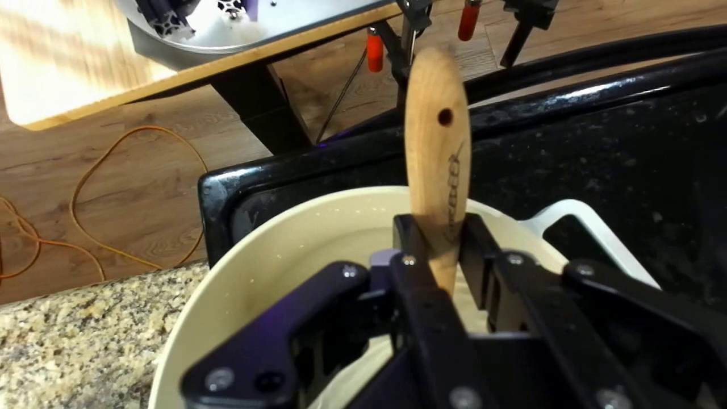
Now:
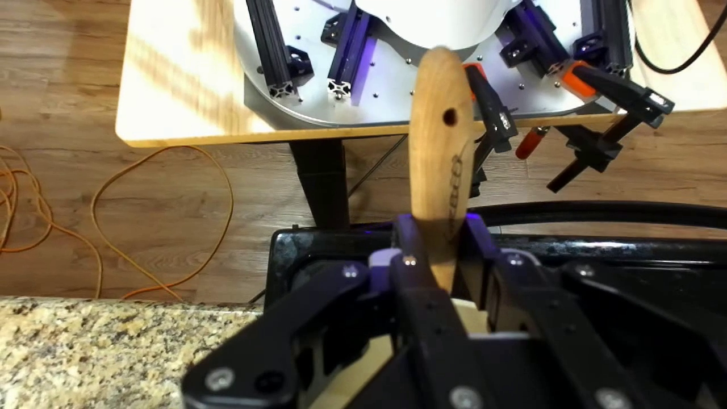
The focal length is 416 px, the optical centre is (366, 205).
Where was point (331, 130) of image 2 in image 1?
[237, 55]
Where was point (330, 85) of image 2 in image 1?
[220, 4]
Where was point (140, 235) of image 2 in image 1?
[127, 228]
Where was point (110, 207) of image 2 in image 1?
[90, 208]
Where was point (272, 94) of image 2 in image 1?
[160, 32]
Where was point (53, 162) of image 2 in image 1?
[18, 180]
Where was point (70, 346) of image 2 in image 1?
[41, 344]
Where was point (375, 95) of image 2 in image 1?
[272, 4]
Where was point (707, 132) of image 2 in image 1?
out of view
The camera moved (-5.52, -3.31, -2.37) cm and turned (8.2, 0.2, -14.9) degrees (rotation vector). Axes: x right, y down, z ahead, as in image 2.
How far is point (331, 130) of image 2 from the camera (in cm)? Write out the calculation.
In image 1: (237, 55)
Lens distortion: small
Without the rotation = (237, 55) rotated by (-8.2, -0.2, 14.9) degrees = (275, 92)
Shift in x = 275 - 331 = -56 px
Pixels from centre = 275 - 366 = -91 px
Depth = (focal length * move right - pixels from centre * move ahead) / shift = (416 * (-5.52) - (-91) * (-2.37)) / (-56) = (-2296.32 - 215.67) / (-56) = -2511.99 / (-56) = 44.9 cm
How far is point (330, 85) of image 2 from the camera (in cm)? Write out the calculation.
In image 1: (220, 4)
Lens distortion: small
Without the rotation = (220, 4) rotated by (-8.2, -0.2, 14.9) degrees = (273, 44)
Shift in x = 273 - 330 = -57 px
Pixels from centre = 273 - 366 = -93 px
Depth = (focal length * move right - pixels from centre * move ahead) / shift = (416 * (-5.52) - (-93) * (-2.37)) / (-57) = (-2296.32 - 220.41) / (-57) = -2516.73 / (-57) = 44.2 cm
